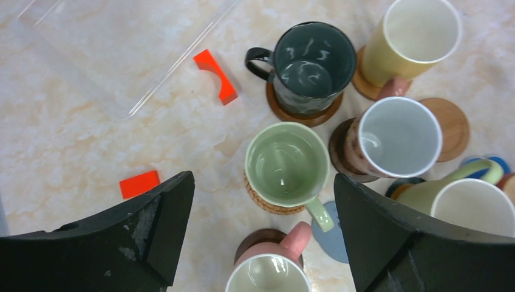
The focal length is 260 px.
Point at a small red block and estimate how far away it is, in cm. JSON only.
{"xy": [135, 185], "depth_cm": 35.0}
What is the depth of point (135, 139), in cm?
37.3
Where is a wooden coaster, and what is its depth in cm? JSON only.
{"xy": [451, 118], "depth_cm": 36.2}
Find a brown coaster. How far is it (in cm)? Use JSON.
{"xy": [369, 90], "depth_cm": 36.8}
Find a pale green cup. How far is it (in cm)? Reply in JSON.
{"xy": [286, 158], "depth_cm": 35.4}
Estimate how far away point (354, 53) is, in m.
0.283
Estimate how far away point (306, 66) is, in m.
0.365
